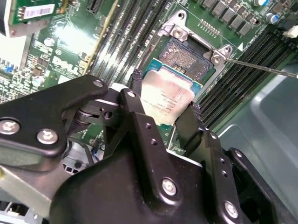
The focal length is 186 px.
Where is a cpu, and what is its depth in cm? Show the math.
Location: (166, 95)
Endpoints: (142, 82), (186, 108)
Size in the image = √((186 - 142)² + (108 - 82)²) = 51 px
Real size ≈ 4.2 cm
Distance = focal length · real size / size in the image = 186 · 4.2 / 51 = 15.3 cm
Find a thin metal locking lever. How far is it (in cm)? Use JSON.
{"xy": [263, 68], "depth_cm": 13.8}
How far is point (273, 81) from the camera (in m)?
0.19
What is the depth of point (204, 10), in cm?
15.8
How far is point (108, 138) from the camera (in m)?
0.10
